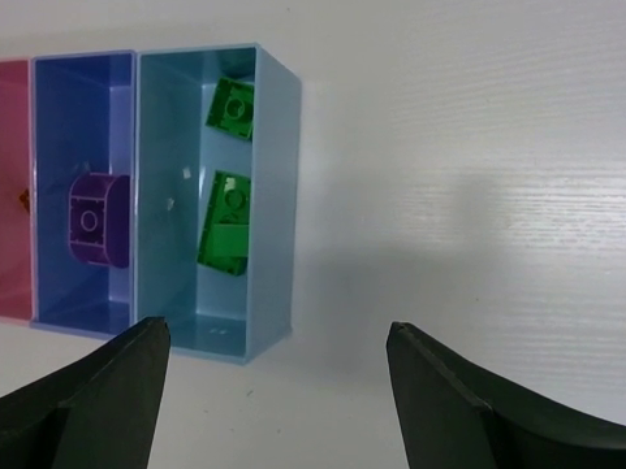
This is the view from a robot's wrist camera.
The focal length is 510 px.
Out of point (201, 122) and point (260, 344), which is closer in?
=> point (260, 344)
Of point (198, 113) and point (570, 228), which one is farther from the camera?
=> point (198, 113)
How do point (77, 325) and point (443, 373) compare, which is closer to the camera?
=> point (443, 373)
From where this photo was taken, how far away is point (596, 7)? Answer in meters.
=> 0.282 meters
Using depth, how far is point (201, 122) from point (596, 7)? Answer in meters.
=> 0.238 meters
